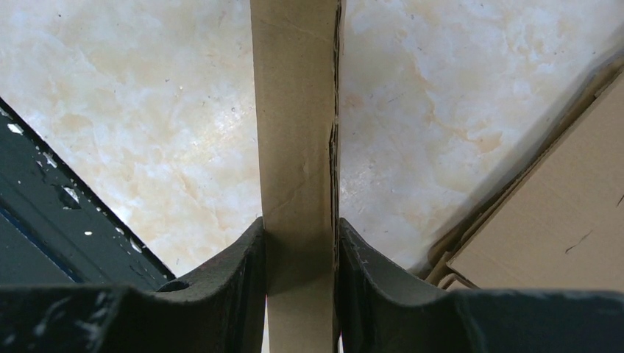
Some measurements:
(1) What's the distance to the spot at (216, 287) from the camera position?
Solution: 7.0 centimetres
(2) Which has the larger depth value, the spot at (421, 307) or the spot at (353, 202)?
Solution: The spot at (353, 202)
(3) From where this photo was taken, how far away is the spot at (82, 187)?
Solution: 25.5 centimetres
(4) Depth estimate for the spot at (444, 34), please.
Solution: 22.7 centimetres
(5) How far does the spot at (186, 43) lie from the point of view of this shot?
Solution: 22.8 centimetres
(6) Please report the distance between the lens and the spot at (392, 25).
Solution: 22.6 centimetres
